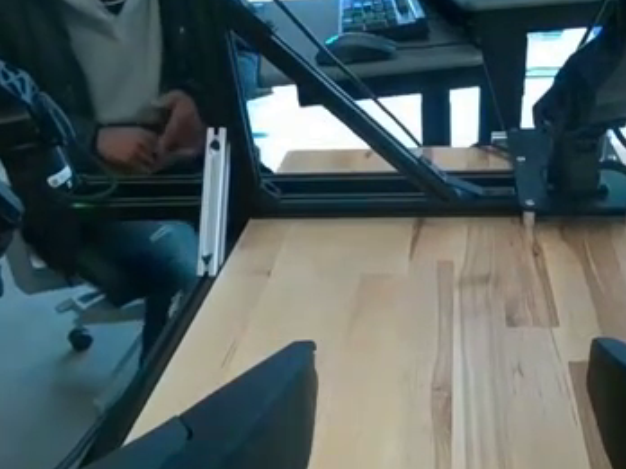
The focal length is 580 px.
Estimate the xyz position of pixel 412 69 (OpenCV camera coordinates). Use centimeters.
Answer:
(15.5, -25.3, 89.0)

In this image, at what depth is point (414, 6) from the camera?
1.033m

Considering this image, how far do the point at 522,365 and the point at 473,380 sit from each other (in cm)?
4.0

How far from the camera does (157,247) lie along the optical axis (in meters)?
0.726

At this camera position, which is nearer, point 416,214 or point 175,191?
point 416,214

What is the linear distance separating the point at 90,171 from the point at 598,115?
57.9 cm

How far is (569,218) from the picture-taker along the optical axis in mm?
581

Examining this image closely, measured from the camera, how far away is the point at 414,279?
0.530 meters

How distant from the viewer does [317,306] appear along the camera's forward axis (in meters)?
0.518

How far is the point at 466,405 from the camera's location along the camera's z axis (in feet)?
1.295

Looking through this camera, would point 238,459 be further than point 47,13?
No

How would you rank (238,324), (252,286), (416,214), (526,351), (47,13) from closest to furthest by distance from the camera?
(526,351), (238,324), (252,286), (416,214), (47,13)

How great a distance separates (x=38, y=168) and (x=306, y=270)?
34.5 centimetres

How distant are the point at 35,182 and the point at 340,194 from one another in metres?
0.347

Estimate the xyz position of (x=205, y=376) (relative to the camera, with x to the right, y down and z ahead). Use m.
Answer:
(-0.080, 0.110, 0.463)

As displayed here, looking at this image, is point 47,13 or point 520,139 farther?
point 47,13

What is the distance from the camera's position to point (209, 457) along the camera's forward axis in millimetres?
65

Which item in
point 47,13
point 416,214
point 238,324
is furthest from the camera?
point 47,13

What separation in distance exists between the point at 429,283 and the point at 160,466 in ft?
1.557

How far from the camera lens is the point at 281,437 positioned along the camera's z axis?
0.274ft

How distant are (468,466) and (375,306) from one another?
0.588 ft

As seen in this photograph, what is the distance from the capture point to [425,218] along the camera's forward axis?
0.622 meters

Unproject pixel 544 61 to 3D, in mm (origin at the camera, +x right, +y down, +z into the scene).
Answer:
(367, -276, 892)
